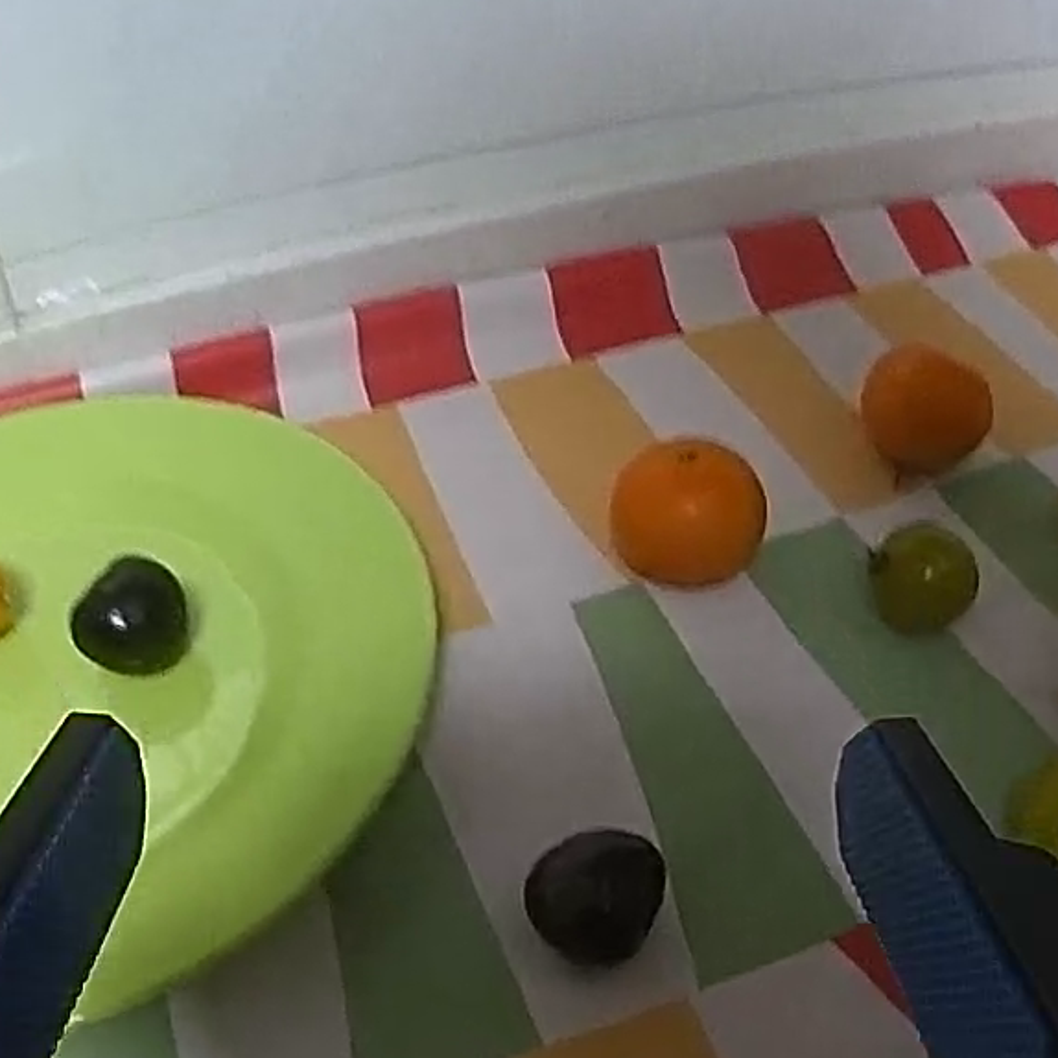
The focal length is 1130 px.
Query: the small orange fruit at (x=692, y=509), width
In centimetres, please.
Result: 4.0 centimetres
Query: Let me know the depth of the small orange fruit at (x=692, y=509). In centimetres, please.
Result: 28.1 centimetres
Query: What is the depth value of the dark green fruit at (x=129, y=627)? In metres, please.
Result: 0.263 metres
